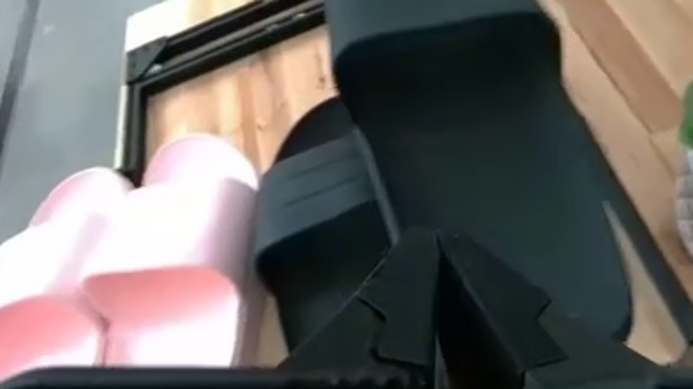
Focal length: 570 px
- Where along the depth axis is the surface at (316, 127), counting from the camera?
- 37.6 cm from the camera.
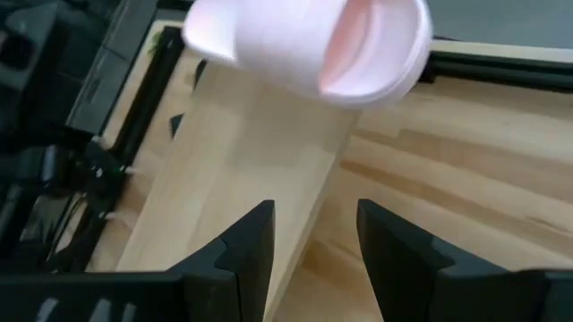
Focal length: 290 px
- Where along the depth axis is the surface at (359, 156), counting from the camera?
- 36.5 cm from the camera.
